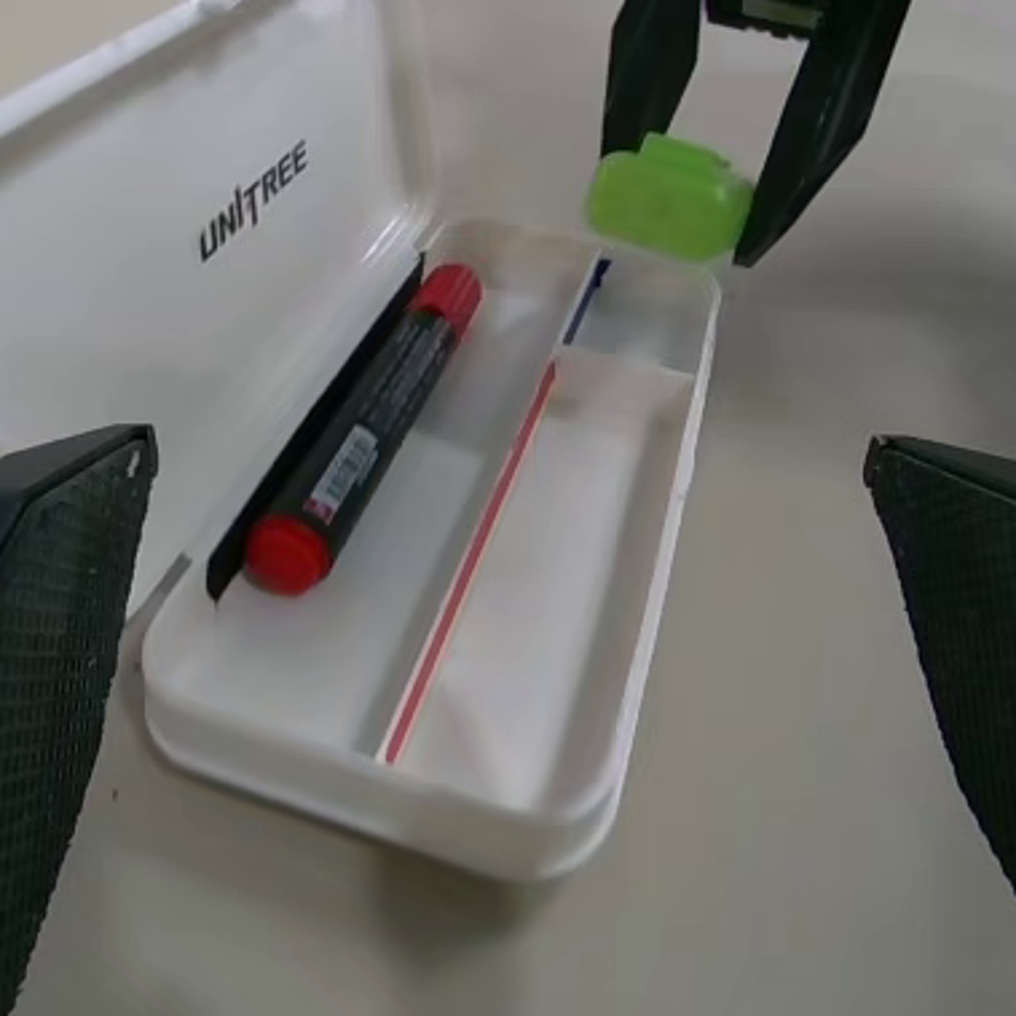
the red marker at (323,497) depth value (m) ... 0.22
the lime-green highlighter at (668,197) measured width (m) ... 0.03
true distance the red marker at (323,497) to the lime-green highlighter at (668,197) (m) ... 0.10
